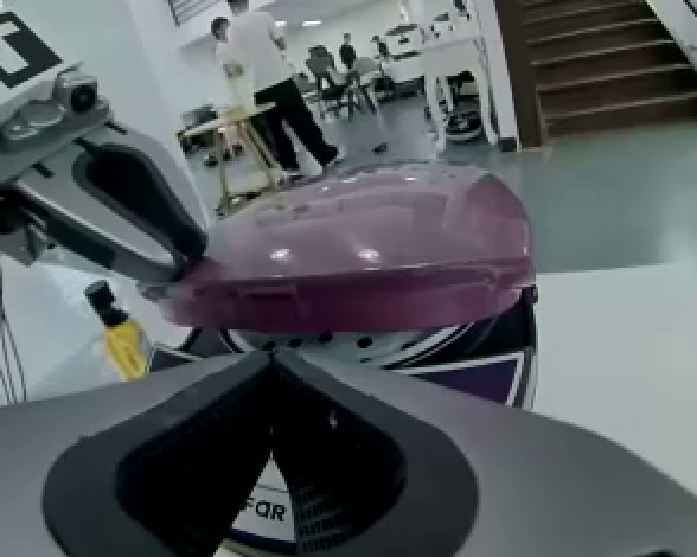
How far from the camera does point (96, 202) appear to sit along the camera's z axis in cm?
15.4

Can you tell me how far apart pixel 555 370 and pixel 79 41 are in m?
1.04

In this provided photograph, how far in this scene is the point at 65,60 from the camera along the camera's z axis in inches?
5.62

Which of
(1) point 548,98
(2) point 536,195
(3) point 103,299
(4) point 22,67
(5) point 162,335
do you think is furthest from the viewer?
(1) point 548,98

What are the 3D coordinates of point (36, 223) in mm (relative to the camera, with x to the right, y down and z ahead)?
(-189, -23, 168)

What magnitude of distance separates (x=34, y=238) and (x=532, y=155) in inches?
94.34

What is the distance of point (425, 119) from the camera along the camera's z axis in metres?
3.43

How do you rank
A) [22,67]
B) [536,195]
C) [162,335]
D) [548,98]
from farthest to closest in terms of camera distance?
[548,98]
[536,195]
[162,335]
[22,67]

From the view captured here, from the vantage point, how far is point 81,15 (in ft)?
1.69

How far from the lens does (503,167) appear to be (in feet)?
6.69

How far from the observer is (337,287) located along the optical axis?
0.16 metres

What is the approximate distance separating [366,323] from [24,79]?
21.3 centimetres

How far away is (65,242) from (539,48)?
3144 millimetres

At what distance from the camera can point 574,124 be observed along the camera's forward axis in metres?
2.04

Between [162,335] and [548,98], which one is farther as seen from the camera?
[548,98]

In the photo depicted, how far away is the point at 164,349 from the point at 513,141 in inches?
94.96

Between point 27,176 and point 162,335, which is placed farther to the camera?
point 162,335

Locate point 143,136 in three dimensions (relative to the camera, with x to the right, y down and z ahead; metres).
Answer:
(-0.136, -0.091, 0.199)

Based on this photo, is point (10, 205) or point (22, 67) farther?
point (10, 205)

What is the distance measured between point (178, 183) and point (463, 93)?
377.2 cm

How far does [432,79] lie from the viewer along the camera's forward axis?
2208mm

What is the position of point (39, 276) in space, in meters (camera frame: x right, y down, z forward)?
(-1.479, 0.078, 1.372)

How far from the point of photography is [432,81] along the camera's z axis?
222.2 centimetres
